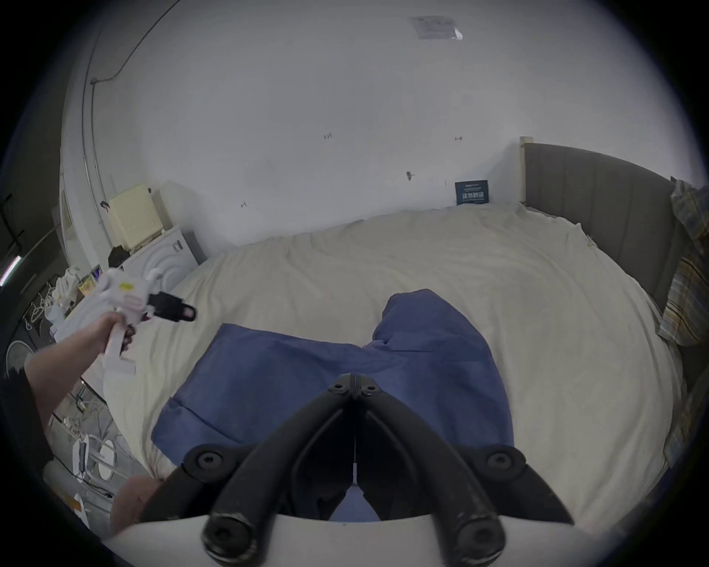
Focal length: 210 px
Query: how far apart the surface at [207, 300] and the surface at [458, 248]
(Unit: centimeters) Answer in a sentence.
Result: The direct distance between the surface at [207, 300] and the surface at [458, 248] works out to 89.0 centimetres.
Query: Estimate the distance between the camera and the surface at [458, 248]. (Unit: centimeters) Answer in a sentence.
Result: The distance between the lens and the surface at [458, 248] is 53.8 centimetres.
Query: The surface at [383, 237] vs the surface at [257, 256]: is the first one nearer the camera?
Result: yep
